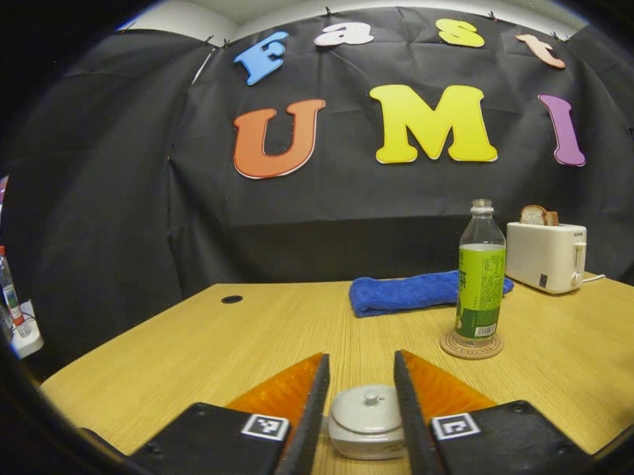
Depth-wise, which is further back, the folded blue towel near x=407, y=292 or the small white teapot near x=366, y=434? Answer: The more distant is the folded blue towel.
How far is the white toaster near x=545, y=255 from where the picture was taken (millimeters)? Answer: I'd say 338 mm.
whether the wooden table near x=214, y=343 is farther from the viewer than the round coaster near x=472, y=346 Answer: yes
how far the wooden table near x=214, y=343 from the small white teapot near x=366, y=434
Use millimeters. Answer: It's about 335 mm.
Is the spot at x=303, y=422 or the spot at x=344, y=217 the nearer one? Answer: Closer: the spot at x=303, y=422
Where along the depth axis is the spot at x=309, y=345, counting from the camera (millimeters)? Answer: Roughly 323 mm from the viewpoint.
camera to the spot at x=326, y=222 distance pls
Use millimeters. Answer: 650 mm.
